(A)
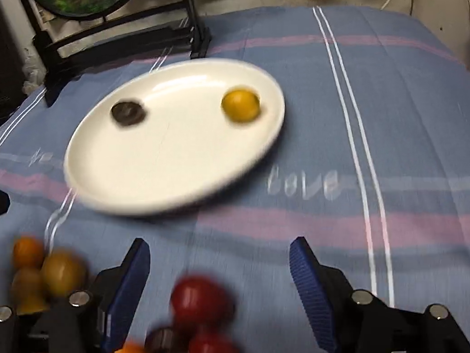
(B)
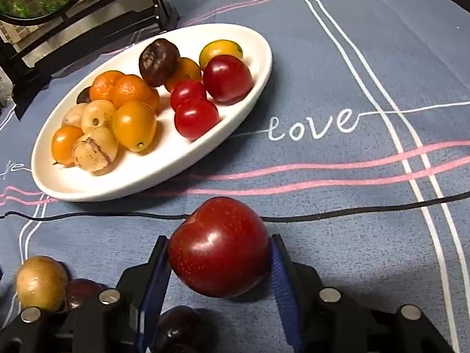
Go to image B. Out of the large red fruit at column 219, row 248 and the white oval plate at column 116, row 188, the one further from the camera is the white oval plate.
